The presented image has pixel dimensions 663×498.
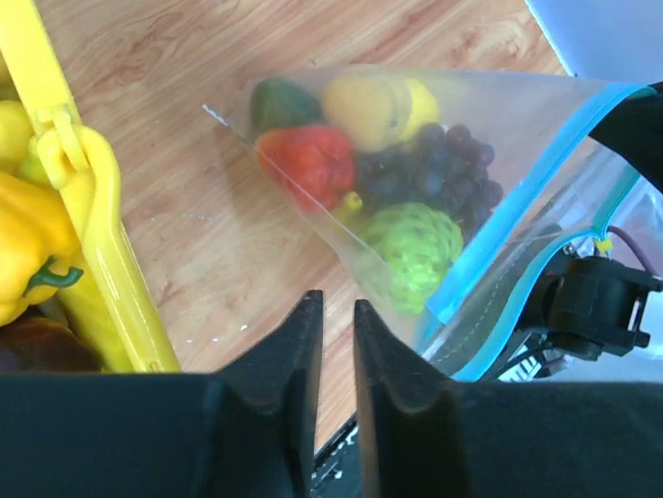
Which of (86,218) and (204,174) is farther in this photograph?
(204,174)

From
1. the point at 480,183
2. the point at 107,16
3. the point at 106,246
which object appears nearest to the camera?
the point at 106,246

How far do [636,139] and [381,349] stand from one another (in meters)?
0.183

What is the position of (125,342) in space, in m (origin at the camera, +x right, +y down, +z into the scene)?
(-0.066, 0.030, 0.144)

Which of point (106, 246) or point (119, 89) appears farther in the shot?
point (119, 89)

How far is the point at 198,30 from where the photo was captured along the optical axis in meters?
0.384

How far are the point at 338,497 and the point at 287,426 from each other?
420 mm

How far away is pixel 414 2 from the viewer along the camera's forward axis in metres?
0.458

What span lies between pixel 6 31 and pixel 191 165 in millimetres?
245

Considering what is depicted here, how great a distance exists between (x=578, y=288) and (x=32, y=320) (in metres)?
0.408

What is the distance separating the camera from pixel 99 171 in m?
0.138

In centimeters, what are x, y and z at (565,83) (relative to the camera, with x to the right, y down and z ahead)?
(11.5, -8.1, 21.3)

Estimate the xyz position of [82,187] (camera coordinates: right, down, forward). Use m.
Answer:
(-0.079, -0.020, 0.140)

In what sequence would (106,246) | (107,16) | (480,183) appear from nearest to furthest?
(106,246) → (480,183) → (107,16)

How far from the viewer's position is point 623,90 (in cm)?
19.1

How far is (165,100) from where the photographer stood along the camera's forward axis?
1.227ft

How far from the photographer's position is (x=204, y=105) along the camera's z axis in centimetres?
38.5

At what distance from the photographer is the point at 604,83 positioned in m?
0.201

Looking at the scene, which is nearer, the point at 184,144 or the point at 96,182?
the point at 96,182

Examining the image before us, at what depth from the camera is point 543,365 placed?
515mm

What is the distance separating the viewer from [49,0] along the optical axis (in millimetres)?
345

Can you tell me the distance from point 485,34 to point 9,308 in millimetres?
504

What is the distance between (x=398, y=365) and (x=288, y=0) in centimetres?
41.5
